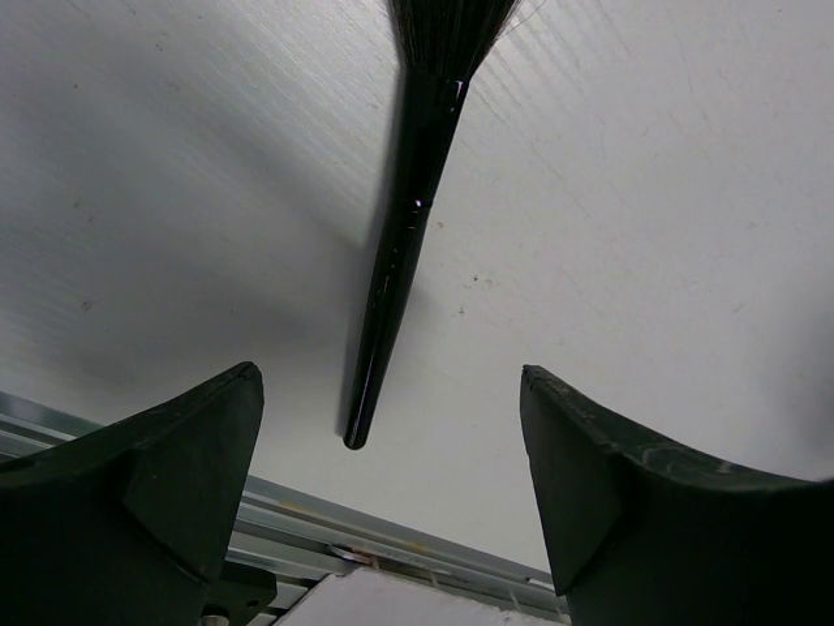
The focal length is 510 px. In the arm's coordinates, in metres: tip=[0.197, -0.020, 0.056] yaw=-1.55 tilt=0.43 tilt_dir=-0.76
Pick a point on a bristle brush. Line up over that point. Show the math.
Bristle brush: at (398, 248)
Where the gripper would land: (353, 293)
Gap right in the image ~ 0.013 m
Gap up in the image ~ 0.022 m
Image right, in the arm's axes = (cos(yaw), sin(yaw)) = (cos(-1.55), sin(-1.55)) = (0.021, -1.000)
Image up, in the arm's axes = (-sin(yaw), cos(yaw)) = (1.000, 0.021)
Move = gap right * image right + gap up * image up = 0.013 * (0.021, -1.000) + 0.022 * (1.000, 0.021) = (0.022, -0.013) m
Target = tip + move = (0.197, -0.020) + (0.022, -0.013) = (0.219, -0.033) m
Distance to move = sqrt(0.022**2 + (-0.013)**2) = 0.026 m
Lined up to begin with (within 0.02 m)? 0.026 >= 0.02, so no
